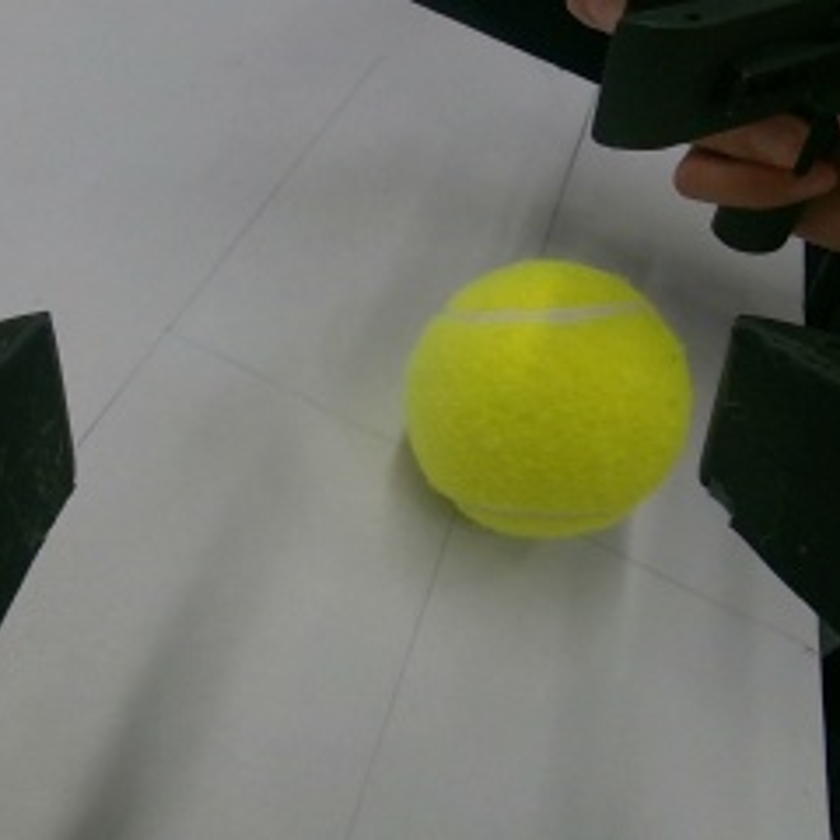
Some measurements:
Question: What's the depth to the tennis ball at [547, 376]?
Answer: Roughly 15.5 cm.

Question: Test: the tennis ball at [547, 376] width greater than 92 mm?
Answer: No.

